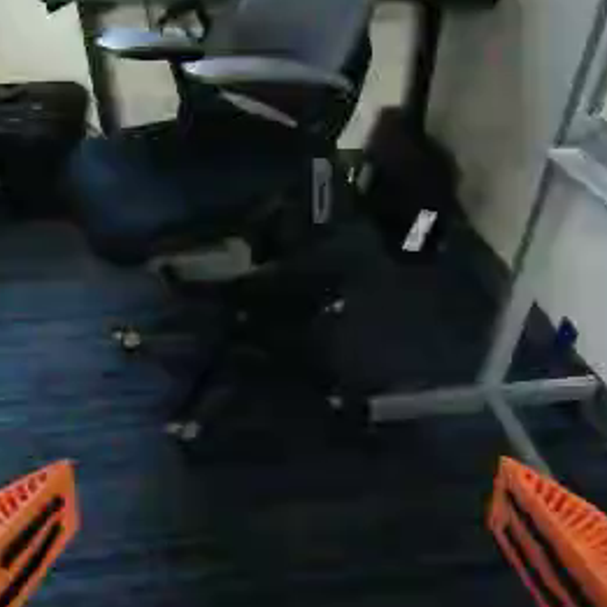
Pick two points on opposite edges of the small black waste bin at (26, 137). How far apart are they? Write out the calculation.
Real size ≈ 43.8 cm
Endpoints: (26, 84), (26, 215)
Size in pixels = 215 - 84 = 131 px
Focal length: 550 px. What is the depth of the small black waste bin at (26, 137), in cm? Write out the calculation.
Distance from the camera = focal length · real size / size in pixels = 550 · 43.8 / 131 = 183.9 cm
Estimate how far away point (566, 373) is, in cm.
136.0
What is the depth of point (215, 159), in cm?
110.9
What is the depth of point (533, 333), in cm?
146.8
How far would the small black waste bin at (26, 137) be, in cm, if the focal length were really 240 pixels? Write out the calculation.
Distance from the camera = focal length · real size / size in pixels = 240 · 43.8 / 131 = 80.2 cm
